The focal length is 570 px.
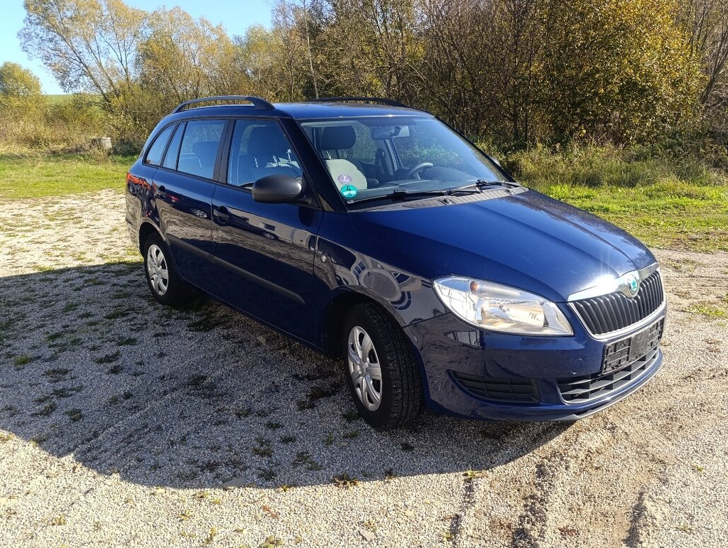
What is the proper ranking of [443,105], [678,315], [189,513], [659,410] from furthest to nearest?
1. [443,105]
2. [678,315]
3. [659,410]
4. [189,513]

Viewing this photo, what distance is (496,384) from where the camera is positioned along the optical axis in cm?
286

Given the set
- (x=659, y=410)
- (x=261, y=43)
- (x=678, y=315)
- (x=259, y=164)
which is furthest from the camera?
(x=261, y=43)

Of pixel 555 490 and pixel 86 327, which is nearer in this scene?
pixel 555 490

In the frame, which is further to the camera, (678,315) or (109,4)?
(109,4)

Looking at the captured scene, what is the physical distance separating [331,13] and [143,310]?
18.6 m

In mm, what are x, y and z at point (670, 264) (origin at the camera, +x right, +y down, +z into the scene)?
(3600, -109, 6647)

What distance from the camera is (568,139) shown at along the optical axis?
1550 cm

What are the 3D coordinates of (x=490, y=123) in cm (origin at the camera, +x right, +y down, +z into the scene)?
(383, -456, 1718)

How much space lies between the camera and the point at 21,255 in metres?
8.10

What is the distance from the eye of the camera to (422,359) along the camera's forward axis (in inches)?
118

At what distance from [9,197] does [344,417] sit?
1343 cm

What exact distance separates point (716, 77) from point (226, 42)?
2267 cm

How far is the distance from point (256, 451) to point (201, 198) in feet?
7.40

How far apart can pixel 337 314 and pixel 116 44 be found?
1291 inches

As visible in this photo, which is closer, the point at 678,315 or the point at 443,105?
the point at 678,315

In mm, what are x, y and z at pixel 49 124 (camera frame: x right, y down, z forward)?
(-15571, -7431, 28686)

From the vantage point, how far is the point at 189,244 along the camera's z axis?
4944mm

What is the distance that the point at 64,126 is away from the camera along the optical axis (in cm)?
2793

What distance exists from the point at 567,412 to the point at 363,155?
6.91ft

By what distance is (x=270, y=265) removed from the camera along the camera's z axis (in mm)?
3905

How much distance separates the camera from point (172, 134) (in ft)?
18.0

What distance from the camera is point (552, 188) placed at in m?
11.7
